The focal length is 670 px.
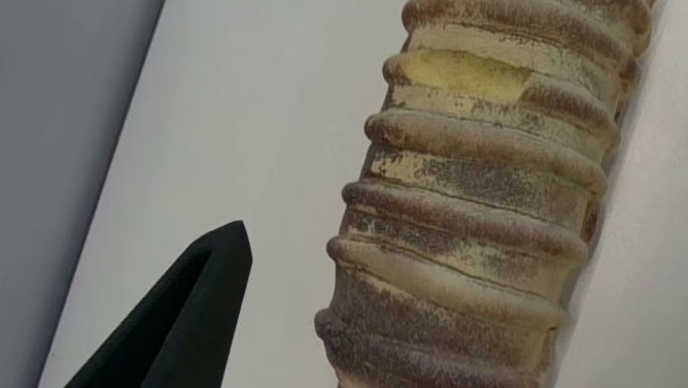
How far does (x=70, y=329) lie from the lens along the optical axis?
0.881ft

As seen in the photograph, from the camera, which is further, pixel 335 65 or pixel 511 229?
pixel 335 65

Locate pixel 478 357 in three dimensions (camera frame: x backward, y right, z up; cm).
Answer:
(-16.0, 3.3, -4.1)

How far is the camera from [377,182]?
0.588 feet

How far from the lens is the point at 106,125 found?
26.8 centimetres

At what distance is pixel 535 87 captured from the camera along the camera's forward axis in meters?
0.158

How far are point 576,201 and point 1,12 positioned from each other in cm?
17.8

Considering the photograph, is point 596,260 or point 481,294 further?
point 596,260

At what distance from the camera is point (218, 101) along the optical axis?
0.254 m

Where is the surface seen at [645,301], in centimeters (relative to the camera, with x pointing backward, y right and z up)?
(-17.7, 8.6, -3.0)

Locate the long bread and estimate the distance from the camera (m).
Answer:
(490, 160), 0.162 m

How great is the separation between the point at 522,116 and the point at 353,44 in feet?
0.286

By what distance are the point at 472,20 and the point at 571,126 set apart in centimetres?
3.6

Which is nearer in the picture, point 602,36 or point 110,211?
point 602,36

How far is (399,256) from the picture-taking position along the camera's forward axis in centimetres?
16.7

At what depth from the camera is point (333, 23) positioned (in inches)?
9.39

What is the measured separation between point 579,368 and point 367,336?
0.212 ft

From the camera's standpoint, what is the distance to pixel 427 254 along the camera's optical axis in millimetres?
164
